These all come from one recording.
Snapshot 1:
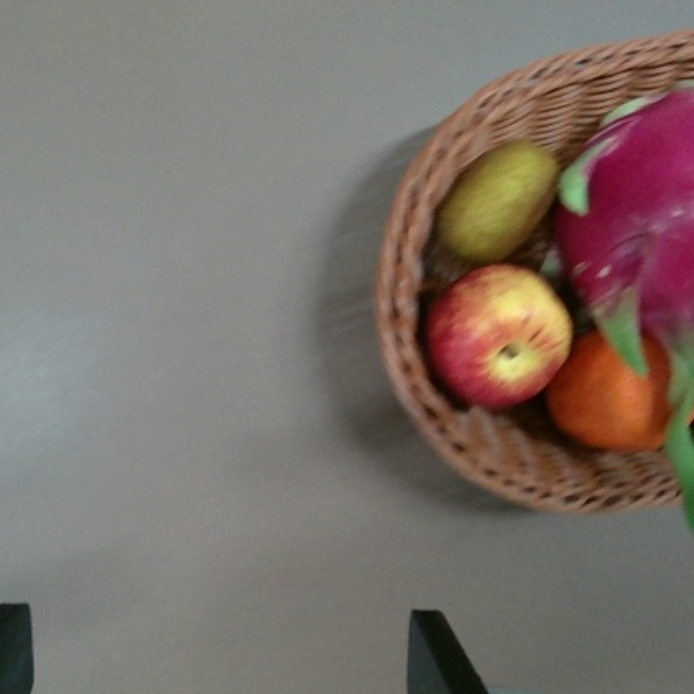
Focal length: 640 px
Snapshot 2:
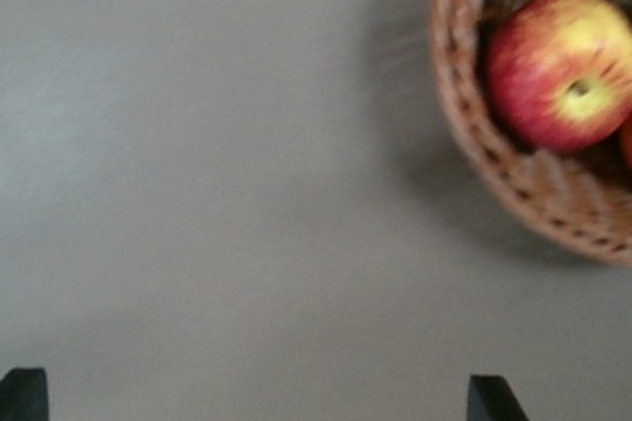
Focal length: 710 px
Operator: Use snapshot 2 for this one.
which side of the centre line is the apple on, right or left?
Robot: right
